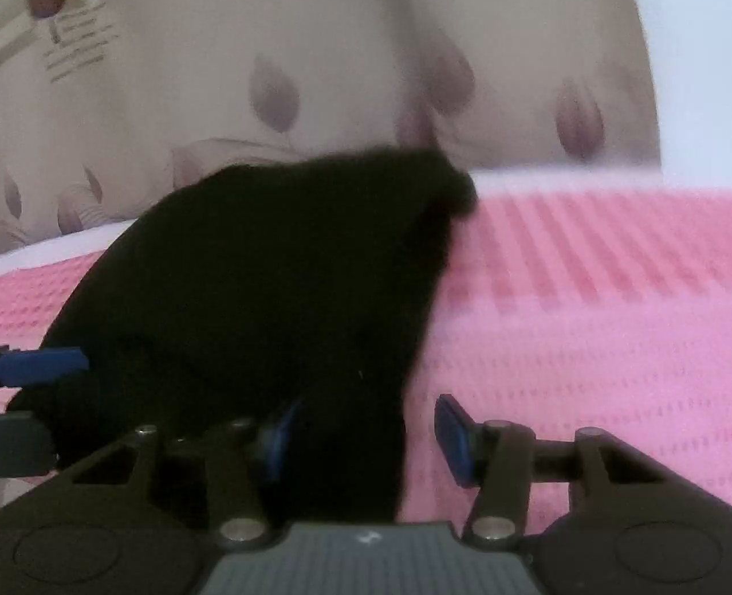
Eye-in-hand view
Q: Given 0.1 m, is the bed cover @ (631, 320) nearer the camera than that? Format: JSON
A: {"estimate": false}
Q: Please compare the spot at (464, 557) and the spot at (429, 113) and say which is nearer to the camera. Format: JSON
A: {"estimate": "spot at (464, 557)"}
Q: What is the distance between the camera and the spot at (364, 140)? Report lengths in m. Format: JSON
A: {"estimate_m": 0.423}
Q: How far into the scene is the spot at (136, 73), counting from the camera? Report lengths in m. Format: JSON
A: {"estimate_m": 0.394}
Q: Where along the depth axis is the spot at (425, 450), counting from the camera? Report lengths in m. Format: JSON
A: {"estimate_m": 0.164}
Q: Which is the more distant of the spot at (503, 289) and the spot at (188, 35)? Format: JSON
A: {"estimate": "spot at (188, 35)"}
Q: What is the Euclidean distance between the bed cover @ (631, 320) and the spot at (364, 140)? Report lengths in m. Format: JSON
A: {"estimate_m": 0.318}
